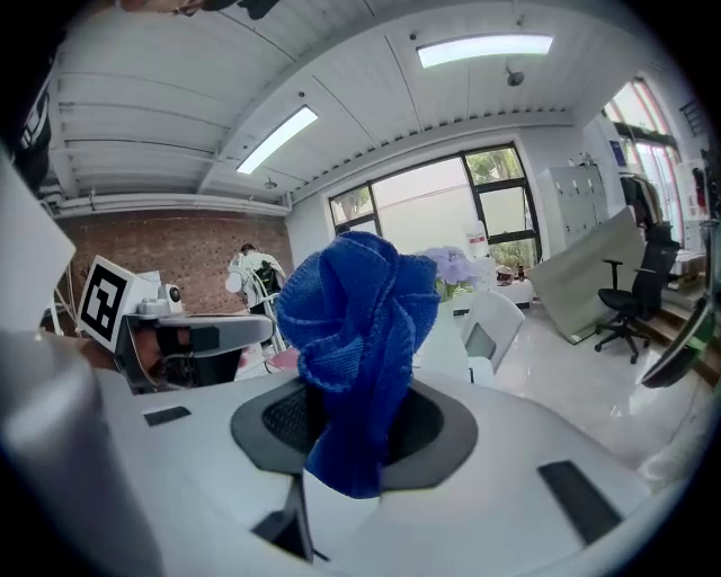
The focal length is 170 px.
In this picture, how far from the camera is the cloth at pixel 357,339 (cm)?
7.0cm
What's the camera depth reading for the surface at 441,145 (cm)?
203.8cm
Is the surface at 330,409 at less than 12cm from the camera? Answer yes or no.
yes
what is distance between the surface at 238,224 and the cloth at pixel 357,339
In cm, please.
363.5cm
For the surface at 346,401 and the surface at 453,343, which is farther from the camera?
the surface at 453,343
